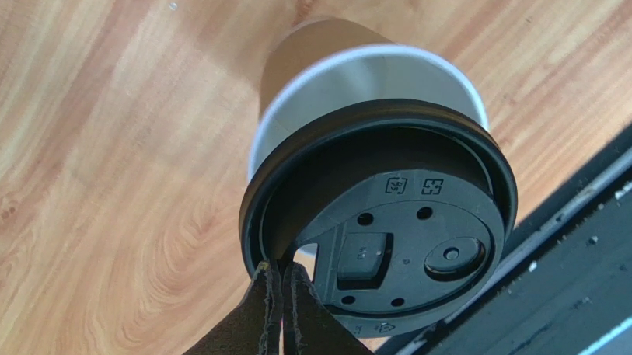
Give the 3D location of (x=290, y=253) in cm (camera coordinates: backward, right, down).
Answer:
(-14.0, -0.7, 2.1)

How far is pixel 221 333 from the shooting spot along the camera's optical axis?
89 mm

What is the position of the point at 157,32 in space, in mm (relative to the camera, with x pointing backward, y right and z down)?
(-236, -74, -68)

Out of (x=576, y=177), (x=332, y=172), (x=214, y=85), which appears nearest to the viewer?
(x=332, y=172)

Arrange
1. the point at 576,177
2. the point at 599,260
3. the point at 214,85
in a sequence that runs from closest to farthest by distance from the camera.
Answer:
the point at 214,85 < the point at 576,177 < the point at 599,260

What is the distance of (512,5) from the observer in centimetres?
26.2

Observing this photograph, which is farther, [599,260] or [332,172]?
[599,260]

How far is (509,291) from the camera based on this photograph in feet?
1.223

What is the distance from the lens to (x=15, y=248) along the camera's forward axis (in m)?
0.280

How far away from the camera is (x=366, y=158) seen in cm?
13.6

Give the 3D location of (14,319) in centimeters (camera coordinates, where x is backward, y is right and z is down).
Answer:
(-30.6, -19.4, 9.1)

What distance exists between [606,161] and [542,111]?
6.7cm

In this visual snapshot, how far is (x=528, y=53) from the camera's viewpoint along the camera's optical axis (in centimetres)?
27.8

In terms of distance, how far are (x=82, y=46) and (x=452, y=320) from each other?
1.034ft

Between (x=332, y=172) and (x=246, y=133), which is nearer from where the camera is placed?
(x=332, y=172)

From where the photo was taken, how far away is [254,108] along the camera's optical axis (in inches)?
10.38

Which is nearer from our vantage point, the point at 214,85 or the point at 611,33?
the point at 214,85

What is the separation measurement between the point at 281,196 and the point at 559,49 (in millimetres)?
207

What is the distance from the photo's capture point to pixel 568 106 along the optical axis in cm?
30.0

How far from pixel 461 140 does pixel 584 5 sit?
0.173 m

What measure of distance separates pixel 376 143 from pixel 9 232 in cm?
23.6

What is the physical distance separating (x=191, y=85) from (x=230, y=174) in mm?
55

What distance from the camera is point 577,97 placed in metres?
0.298
